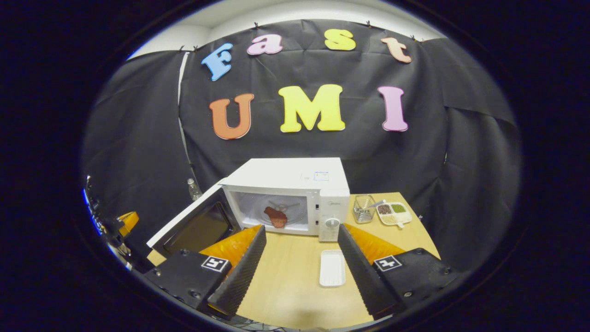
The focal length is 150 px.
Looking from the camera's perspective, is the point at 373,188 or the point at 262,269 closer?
the point at 262,269

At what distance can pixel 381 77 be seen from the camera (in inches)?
23.26

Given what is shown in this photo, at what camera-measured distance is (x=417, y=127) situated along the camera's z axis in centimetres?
64.7

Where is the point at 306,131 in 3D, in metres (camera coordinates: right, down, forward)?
(0.049, -0.250, 0.809)

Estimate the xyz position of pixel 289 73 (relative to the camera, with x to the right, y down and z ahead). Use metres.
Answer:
(-0.048, -0.636, 0.681)

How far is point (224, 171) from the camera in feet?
3.120

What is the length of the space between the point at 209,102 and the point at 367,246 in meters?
1.119

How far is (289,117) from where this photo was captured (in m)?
0.790

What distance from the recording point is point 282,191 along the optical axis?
41.7 cm

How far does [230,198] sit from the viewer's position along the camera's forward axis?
472 mm

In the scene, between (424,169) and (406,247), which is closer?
(406,247)

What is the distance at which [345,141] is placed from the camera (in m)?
0.787

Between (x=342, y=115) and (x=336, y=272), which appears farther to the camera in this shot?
(x=342, y=115)

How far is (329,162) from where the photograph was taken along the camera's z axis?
0.584 metres

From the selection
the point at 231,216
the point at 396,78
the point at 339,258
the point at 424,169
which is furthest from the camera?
the point at 424,169

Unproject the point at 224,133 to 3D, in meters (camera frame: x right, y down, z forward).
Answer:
(-0.483, -0.275, 0.854)

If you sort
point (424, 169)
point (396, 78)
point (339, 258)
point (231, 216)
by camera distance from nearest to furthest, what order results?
point (339, 258) < point (231, 216) < point (396, 78) < point (424, 169)

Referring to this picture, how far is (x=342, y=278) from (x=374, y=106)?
89.7 centimetres

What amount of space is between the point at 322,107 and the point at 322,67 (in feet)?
0.961

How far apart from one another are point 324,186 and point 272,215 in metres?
0.280

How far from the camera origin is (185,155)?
2.835 ft

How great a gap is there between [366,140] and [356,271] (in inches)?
31.73

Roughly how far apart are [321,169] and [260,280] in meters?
0.470
